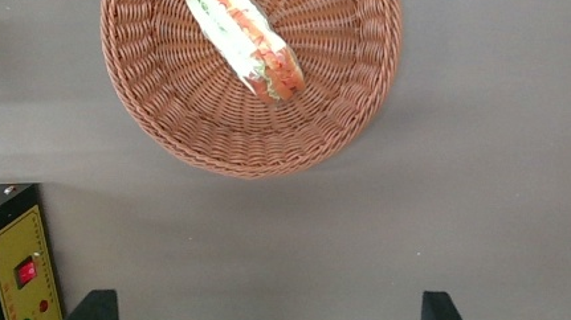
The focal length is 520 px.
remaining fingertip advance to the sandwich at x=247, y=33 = 30.1 cm
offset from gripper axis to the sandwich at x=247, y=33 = left 4.3 cm, up 9.2 cm
